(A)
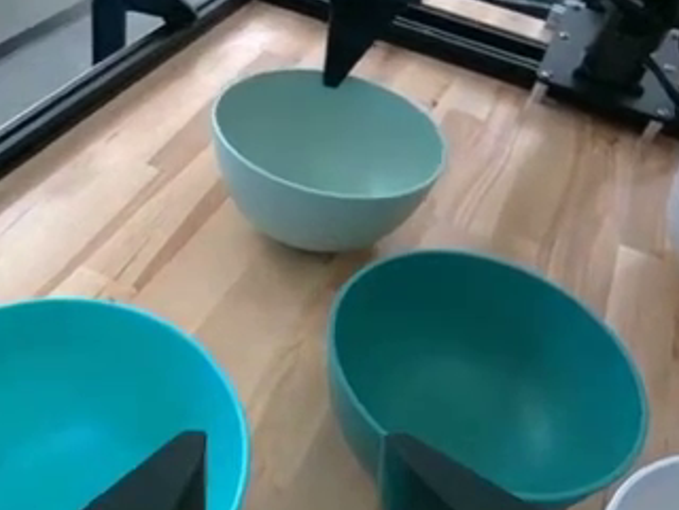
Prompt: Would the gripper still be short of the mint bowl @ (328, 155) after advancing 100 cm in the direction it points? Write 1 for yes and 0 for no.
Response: 0

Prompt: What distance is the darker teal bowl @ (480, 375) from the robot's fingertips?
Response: 29.6 cm

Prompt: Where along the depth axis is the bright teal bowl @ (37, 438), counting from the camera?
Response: 31.9 cm

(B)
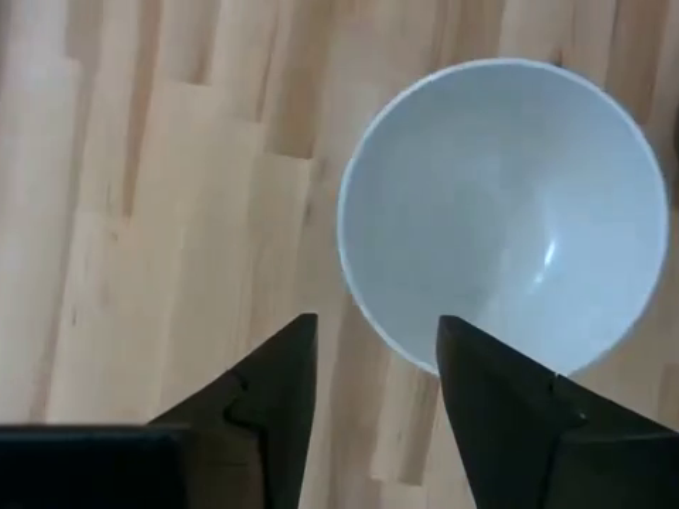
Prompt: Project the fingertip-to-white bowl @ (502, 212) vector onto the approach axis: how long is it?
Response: 16.7 cm

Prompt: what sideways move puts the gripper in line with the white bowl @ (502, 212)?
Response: Right by 8.3 cm

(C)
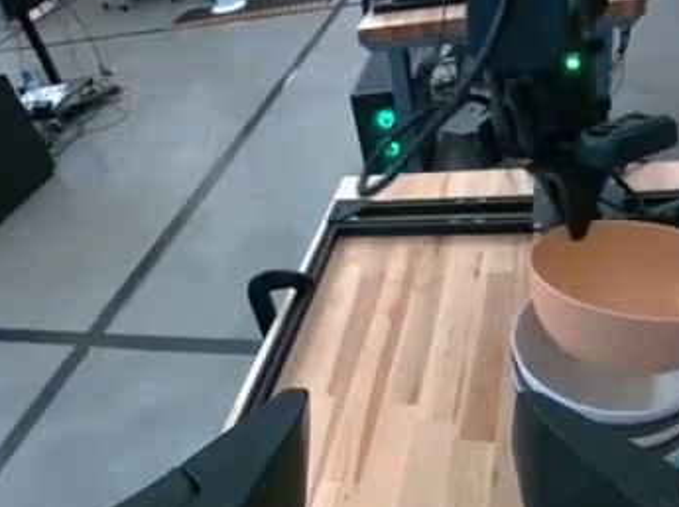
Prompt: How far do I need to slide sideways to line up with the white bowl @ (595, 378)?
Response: Right by 15.7 cm

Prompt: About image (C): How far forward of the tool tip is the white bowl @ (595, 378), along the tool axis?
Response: 32.3 cm

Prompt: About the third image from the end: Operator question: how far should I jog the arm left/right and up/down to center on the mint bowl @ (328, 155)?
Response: Right by 5.0 cm / up by 1.6 cm

